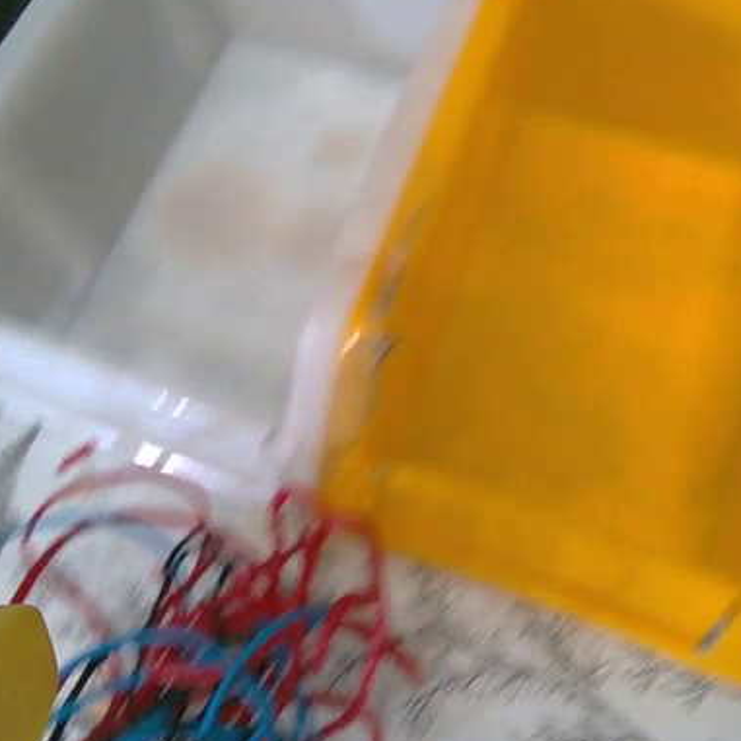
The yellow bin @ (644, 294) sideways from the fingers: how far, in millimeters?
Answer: right 82 millimetres
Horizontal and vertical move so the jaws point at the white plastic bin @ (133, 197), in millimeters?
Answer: left 95 millimetres, up 5 millimetres
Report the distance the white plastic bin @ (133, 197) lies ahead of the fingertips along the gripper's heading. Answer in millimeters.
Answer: 202 millimetres
